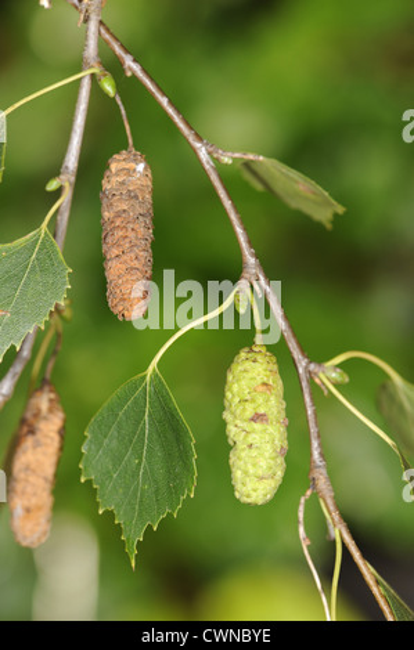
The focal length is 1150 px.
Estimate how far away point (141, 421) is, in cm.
19.1
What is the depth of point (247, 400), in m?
0.184
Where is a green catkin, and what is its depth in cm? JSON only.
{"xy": [255, 425], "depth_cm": 18.3}
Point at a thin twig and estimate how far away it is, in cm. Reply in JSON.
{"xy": [308, 555], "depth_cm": 18.3}
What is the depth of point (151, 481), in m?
0.189
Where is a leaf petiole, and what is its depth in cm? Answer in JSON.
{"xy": [190, 327], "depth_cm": 18.1}
